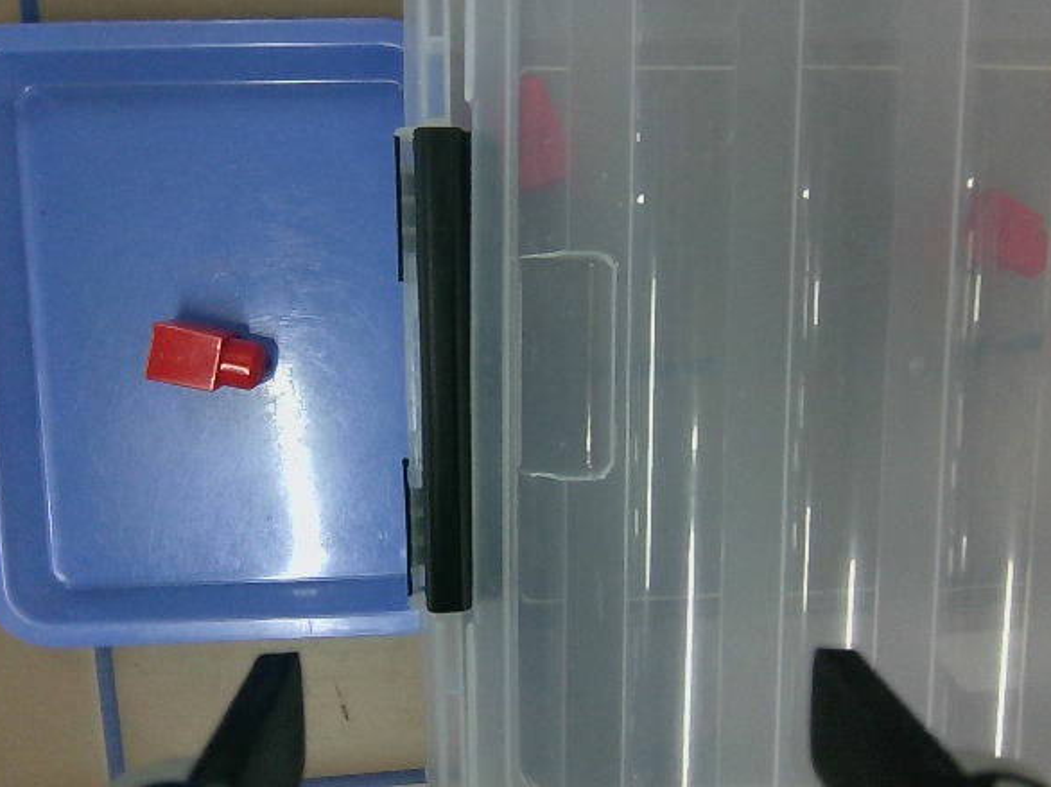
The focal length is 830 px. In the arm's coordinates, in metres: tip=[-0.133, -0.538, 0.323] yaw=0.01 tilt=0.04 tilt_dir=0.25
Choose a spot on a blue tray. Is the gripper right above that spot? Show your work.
Blue tray: pixel (147, 172)
Spot straight below the gripper: (498, 406)
Offset right in the picture ≈ -0.193 m
Offset up in the picture ≈ 0.134 m
Picture right, in the arm's axes = (cos(yaw), sin(yaw)) = (cos(0.01), sin(0.01)) = (1.000, 0.010)
Picture up, in the arm's axes = (-sin(yaw), cos(yaw)) = (-0.010, 1.000)
Move = offset right * picture right + offset up * picture up = -0.193 * (1.000, 0.010) + 0.134 * (-0.010, 1.000) = (-0.194, 0.132) m
Goal = tip + move = (-0.133, -0.538) + (-0.194, 0.132) = (-0.327, -0.406) m
Distance to move = sqrt((-0.194)^2 + 0.132^2) = 0.235 m
Lined up (within 0.02 m)? 0.235 >= 0.02, so no
